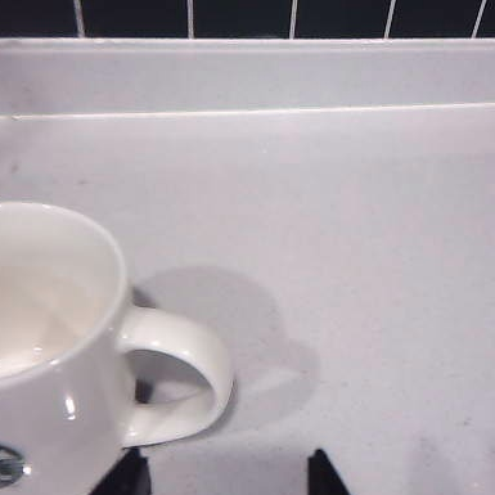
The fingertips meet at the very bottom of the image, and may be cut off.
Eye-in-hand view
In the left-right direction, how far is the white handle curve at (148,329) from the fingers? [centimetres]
left 4.1 cm
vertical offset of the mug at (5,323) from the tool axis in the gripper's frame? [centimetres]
down 7.7 cm
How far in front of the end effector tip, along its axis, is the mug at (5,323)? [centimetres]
13.0 cm
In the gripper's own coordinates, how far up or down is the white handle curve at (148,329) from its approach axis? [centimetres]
down 5.0 cm
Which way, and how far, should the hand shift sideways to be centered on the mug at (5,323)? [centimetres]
left 11.3 cm
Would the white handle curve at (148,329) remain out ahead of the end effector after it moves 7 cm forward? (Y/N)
Y
